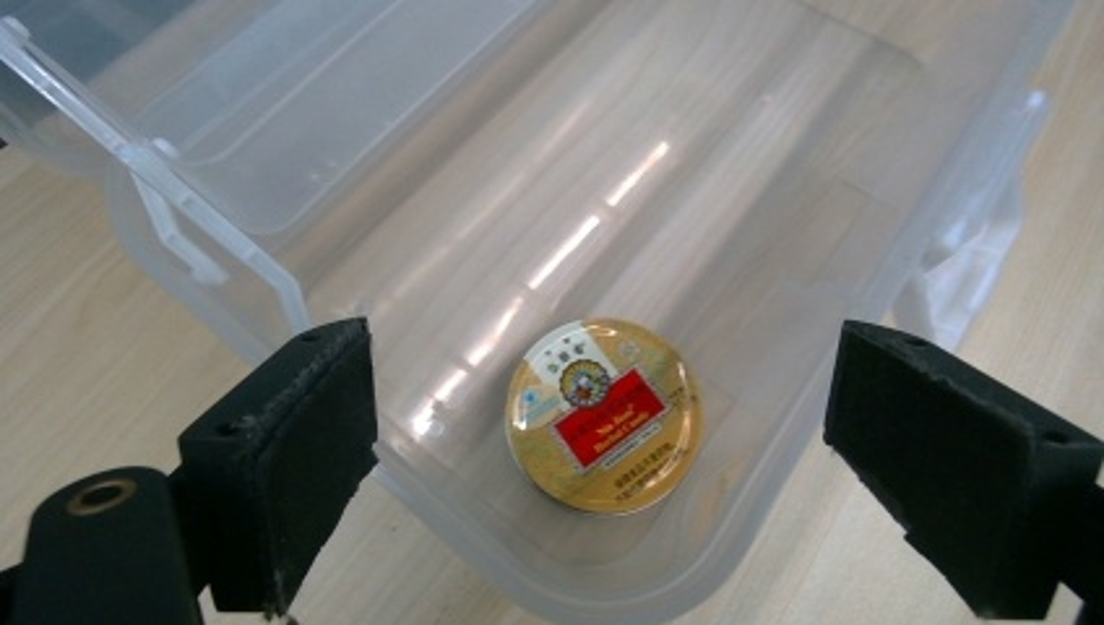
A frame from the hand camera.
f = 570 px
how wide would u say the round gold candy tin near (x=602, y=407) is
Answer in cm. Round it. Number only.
7
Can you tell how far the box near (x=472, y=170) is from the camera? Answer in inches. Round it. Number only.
11
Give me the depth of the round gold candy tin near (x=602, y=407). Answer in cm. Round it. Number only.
20
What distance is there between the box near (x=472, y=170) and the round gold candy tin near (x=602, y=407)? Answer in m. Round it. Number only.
0.14
